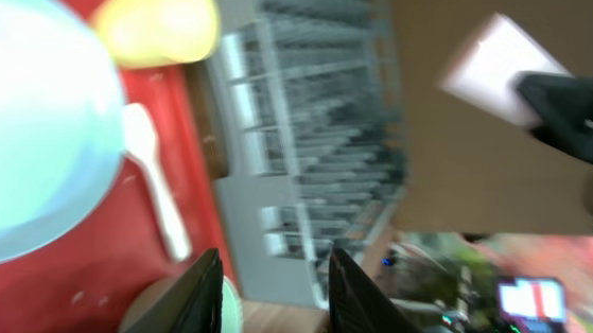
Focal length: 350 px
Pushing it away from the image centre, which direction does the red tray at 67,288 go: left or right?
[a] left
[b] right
[a]
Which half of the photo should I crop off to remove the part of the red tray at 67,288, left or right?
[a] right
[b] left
[b]
